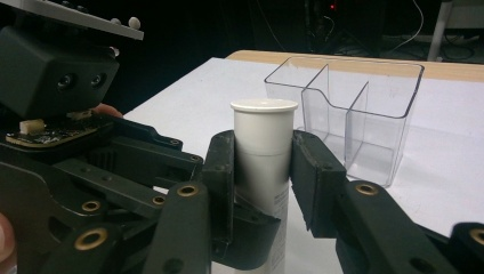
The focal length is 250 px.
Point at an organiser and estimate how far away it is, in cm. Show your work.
Pixel: (349, 128)
Edge pixels: (268, 92), (407, 127)
Size in pixels = sqrt((407 - 268)**2 + (127 - 92)**2) = 143 px
Physical size ~ 12.4 cm
Depth = focal length * physical size / size in pixels = 250 * 12.4 / 143 = 21.7 cm
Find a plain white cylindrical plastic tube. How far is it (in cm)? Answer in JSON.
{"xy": [263, 115], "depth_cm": 8.5}
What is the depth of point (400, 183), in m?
0.240
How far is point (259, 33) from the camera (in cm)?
167.3
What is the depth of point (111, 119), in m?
0.146
